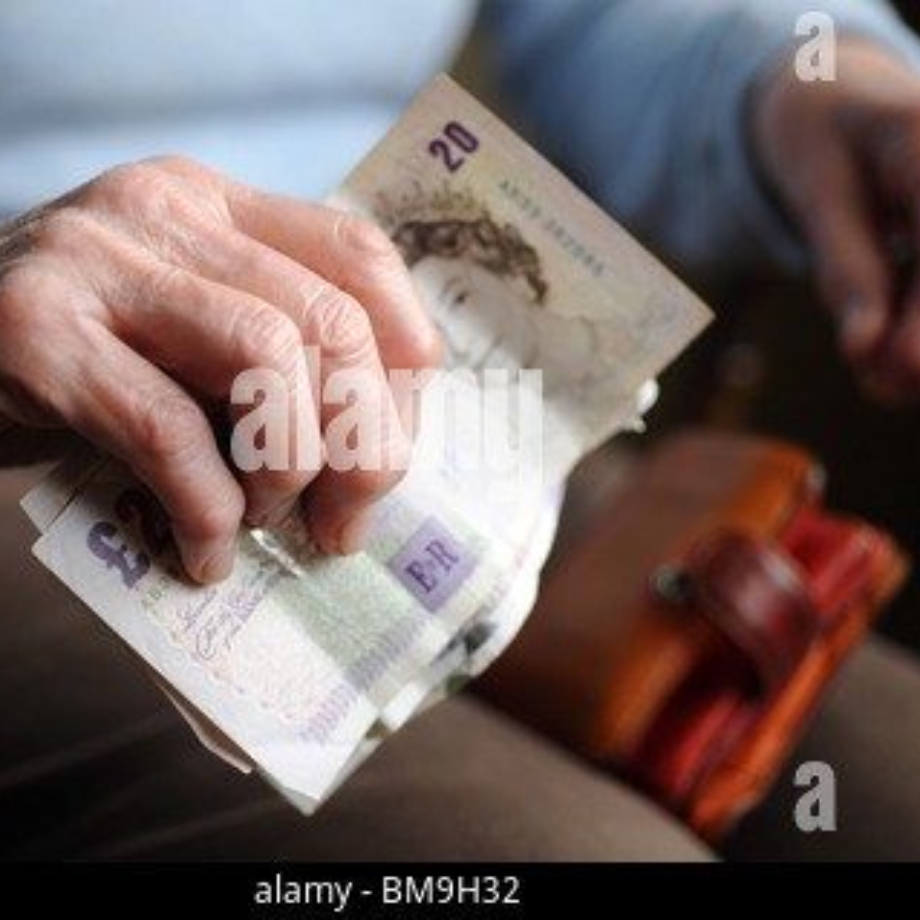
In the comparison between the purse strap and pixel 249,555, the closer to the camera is pixel 249,555.
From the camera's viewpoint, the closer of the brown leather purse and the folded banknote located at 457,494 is the folded banknote.
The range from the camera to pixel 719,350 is 64.6 cm.
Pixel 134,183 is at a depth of 36.0 cm.
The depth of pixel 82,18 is 43.8 cm.
